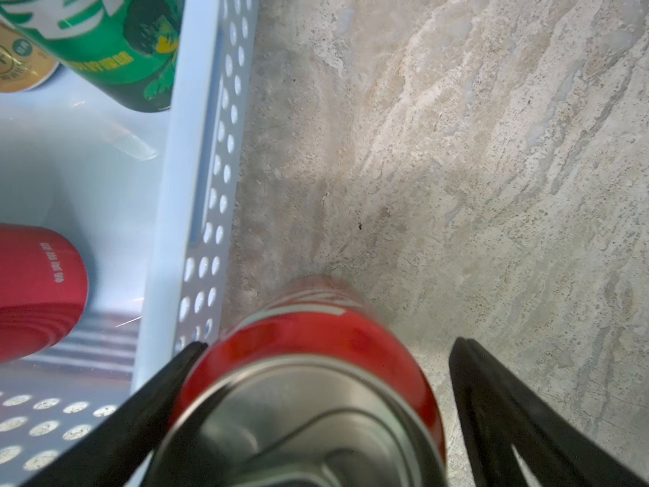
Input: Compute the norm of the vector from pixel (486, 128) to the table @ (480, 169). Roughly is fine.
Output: About 3 centimetres apart.
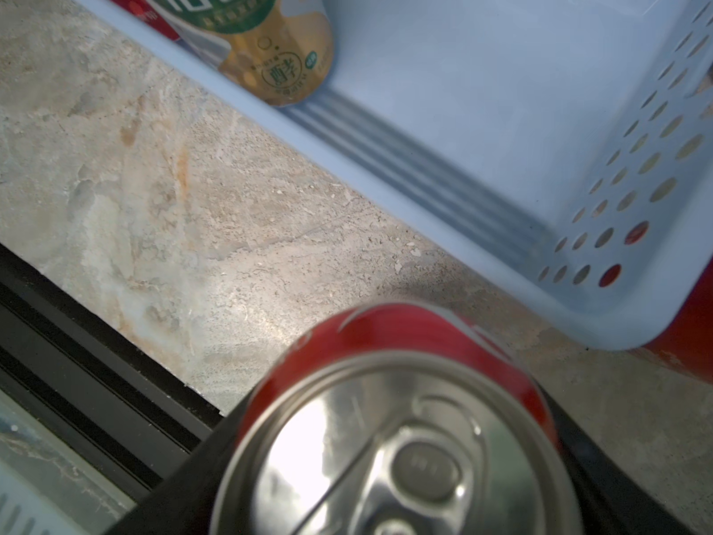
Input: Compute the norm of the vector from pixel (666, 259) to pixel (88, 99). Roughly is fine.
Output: About 31 centimetres apart.
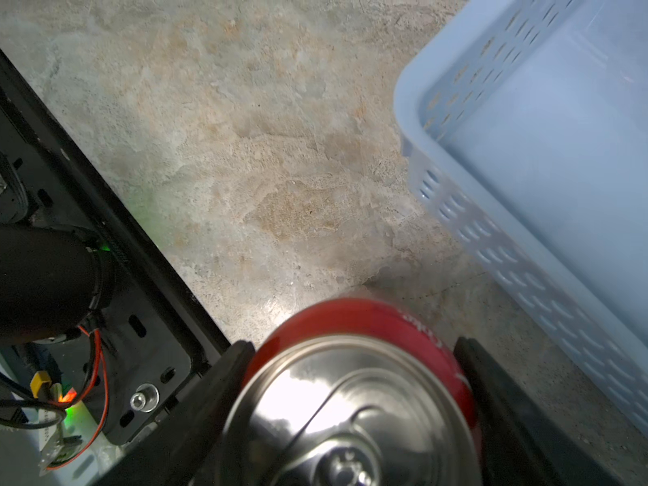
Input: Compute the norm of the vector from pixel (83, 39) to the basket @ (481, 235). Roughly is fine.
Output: About 33 centimetres apart.
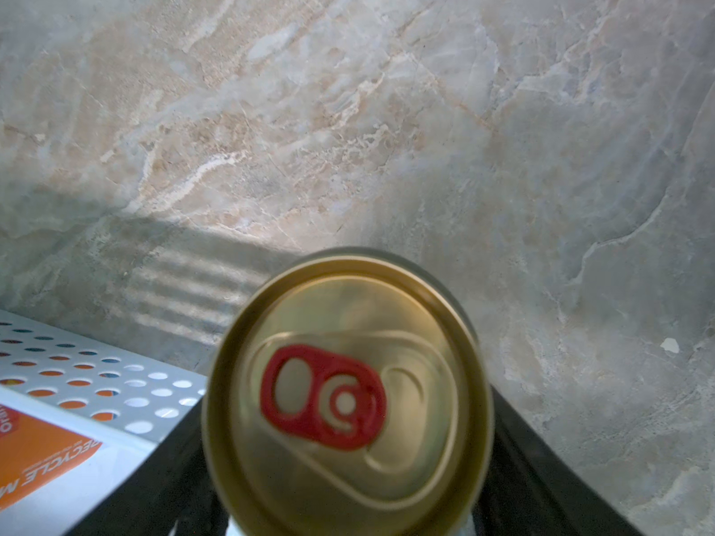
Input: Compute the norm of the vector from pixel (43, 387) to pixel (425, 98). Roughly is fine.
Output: About 25 centimetres apart.
